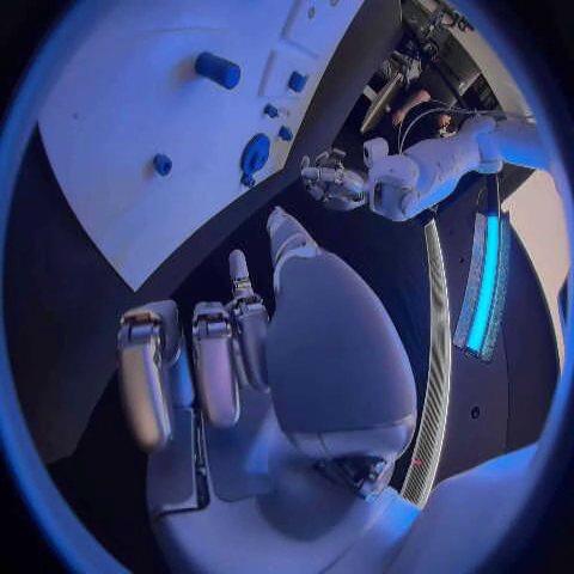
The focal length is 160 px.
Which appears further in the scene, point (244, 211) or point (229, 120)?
point (244, 211)

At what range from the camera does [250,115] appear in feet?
0.548

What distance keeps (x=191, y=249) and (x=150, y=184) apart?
172 millimetres

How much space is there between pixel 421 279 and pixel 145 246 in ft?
6.467

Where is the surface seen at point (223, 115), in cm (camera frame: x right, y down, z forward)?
(-6.7, -15.2, 13.3)

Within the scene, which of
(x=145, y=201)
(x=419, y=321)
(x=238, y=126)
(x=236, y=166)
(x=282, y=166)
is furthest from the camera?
(x=419, y=321)

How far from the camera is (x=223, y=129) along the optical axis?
14.9 cm

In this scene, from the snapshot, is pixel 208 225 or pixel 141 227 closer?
pixel 141 227

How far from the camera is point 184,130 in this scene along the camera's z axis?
0.342 feet

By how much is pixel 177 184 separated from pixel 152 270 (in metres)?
0.111

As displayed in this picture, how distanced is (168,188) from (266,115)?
0.166m

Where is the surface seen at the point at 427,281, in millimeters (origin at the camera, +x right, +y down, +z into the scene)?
(1578, -39, 1331)

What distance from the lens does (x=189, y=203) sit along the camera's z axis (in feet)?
0.614

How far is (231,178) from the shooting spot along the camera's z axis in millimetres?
236

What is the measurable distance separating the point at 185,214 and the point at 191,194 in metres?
0.027

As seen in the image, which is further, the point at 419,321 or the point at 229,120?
the point at 419,321

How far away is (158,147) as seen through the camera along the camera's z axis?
0.297 ft

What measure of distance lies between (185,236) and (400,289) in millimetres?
1434

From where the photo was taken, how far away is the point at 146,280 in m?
0.193

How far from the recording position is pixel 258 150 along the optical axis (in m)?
0.221

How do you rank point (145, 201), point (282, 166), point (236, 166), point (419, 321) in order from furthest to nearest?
1. point (419, 321)
2. point (282, 166)
3. point (236, 166)
4. point (145, 201)

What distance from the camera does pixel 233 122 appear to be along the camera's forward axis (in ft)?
0.507

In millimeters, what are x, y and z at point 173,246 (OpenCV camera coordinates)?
(-166, -48, 209)
